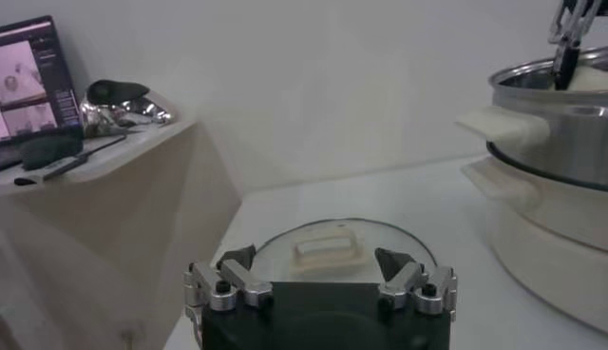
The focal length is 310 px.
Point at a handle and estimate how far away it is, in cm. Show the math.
Location: (505, 188)
Edge pixels: (469, 164), (535, 207)
Size in the image = sqrt((535 - 469)^2 + (207 - 164)^2) = 79 px
Physical size: about 8.1 cm
Distance = focal length * physical size / size in the image = 310 * 8.1 / 79 = 31.8 cm
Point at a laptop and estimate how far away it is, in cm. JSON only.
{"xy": [39, 105], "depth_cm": 69.4}
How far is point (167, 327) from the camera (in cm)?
95.6
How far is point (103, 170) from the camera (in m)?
0.422
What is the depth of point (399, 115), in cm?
67.1
